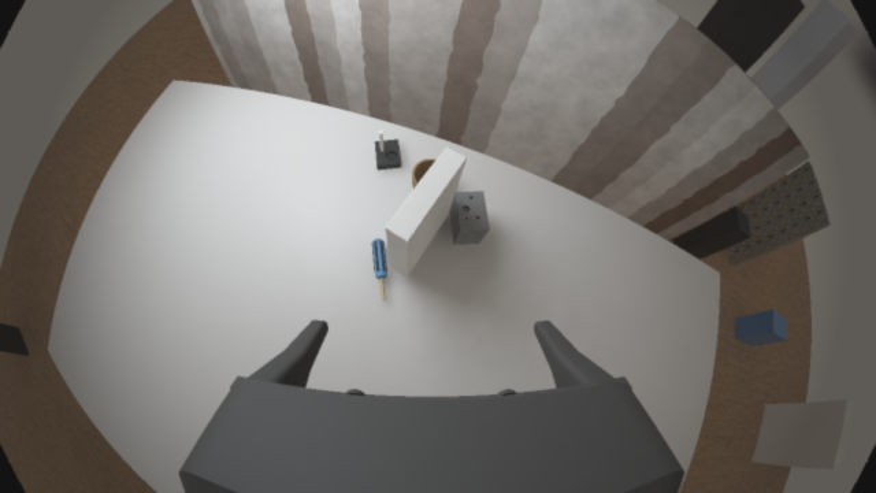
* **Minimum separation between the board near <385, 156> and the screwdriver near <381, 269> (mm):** 147
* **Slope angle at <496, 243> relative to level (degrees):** 0
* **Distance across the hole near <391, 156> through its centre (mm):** 24
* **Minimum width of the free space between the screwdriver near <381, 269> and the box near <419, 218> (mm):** 8
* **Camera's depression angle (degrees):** 71
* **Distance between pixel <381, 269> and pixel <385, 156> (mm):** 223
